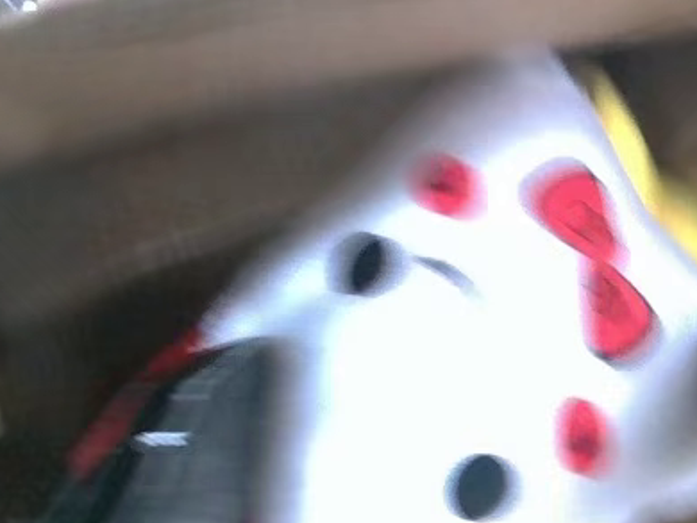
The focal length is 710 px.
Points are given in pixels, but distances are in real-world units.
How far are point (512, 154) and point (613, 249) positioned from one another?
2.2 centimetres

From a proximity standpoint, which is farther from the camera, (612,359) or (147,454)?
(612,359)

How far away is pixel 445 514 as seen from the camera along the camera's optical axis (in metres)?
0.096

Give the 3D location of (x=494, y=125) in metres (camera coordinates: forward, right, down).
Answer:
(0.114, 0.024, -0.022)

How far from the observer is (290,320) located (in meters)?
0.110

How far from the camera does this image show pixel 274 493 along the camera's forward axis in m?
0.099

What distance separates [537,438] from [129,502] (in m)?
0.057

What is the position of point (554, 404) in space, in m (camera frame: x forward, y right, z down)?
(0.099, 0.030, 0.021)

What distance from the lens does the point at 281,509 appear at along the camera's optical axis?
0.323 ft

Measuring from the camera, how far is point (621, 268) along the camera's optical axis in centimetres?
10.5

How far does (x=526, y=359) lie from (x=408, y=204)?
3.0cm

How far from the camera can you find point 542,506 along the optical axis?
0.320 ft

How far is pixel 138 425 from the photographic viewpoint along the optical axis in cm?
7.6

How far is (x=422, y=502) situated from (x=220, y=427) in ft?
0.106

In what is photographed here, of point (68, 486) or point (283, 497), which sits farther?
point (283, 497)

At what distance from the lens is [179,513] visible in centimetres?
7.0

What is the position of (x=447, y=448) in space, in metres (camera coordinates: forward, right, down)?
(0.098, 0.014, 0.027)

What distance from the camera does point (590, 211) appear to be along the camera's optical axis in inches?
4.25

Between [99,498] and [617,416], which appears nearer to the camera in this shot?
[99,498]

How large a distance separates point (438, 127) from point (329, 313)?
3.6cm
